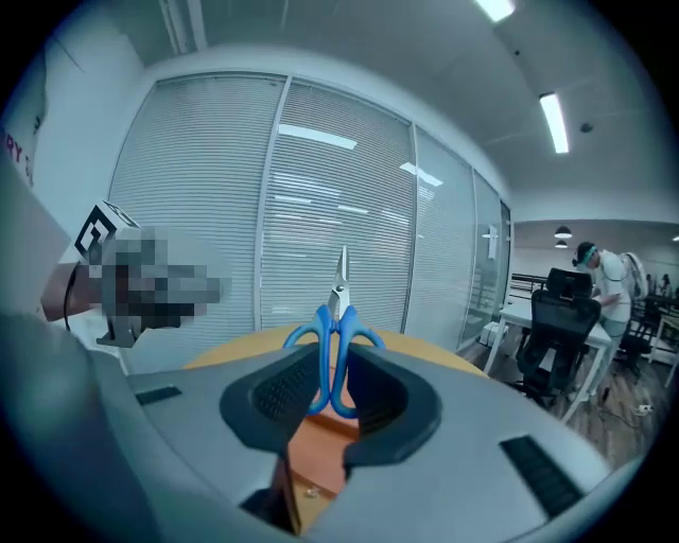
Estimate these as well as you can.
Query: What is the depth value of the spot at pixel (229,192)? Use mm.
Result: 748
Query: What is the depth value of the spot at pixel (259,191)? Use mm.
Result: 803
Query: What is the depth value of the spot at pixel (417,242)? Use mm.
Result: 1203
